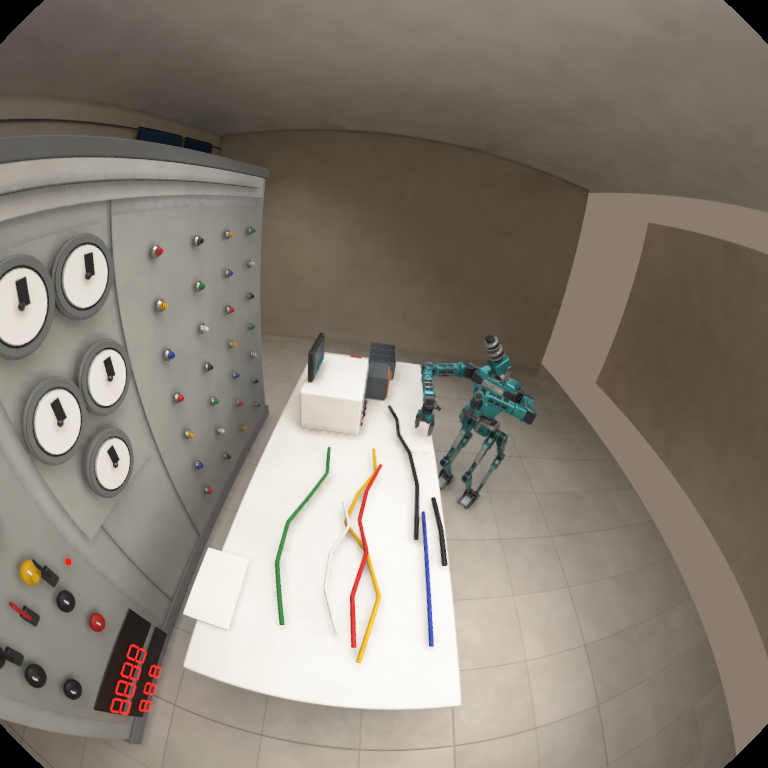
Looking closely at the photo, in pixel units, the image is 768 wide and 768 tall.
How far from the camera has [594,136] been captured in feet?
5.205

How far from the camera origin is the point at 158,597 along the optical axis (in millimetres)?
1069

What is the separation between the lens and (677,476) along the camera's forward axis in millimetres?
2717

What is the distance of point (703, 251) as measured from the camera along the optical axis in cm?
232.1

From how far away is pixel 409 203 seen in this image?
3.669 metres

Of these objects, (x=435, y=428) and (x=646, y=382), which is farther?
(x=646, y=382)

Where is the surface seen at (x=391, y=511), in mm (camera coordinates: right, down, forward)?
(35, 591, 1351)

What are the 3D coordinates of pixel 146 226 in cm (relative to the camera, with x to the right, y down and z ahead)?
(-96.6, -64.1, 87.9)

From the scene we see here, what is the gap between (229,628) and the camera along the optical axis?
2.456 ft

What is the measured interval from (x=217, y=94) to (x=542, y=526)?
4874 millimetres

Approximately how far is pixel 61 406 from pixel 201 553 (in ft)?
4.963

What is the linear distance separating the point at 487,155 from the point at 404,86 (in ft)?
6.878

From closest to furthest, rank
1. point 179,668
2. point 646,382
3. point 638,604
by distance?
point 179,668, point 638,604, point 646,382

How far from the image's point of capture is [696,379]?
2615mm

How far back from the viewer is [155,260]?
100.4cm

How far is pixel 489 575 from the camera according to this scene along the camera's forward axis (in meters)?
1.803

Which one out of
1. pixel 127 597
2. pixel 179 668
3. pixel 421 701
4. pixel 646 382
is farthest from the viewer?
pixel 646 382

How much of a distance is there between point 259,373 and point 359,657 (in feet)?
7.789

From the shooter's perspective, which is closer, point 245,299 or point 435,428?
point 245,299

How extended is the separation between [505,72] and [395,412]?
2.477m

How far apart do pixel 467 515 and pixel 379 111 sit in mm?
3991

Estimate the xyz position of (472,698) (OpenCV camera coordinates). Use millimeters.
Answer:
(498, 1768, 1036)

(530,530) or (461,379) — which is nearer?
(530,530)
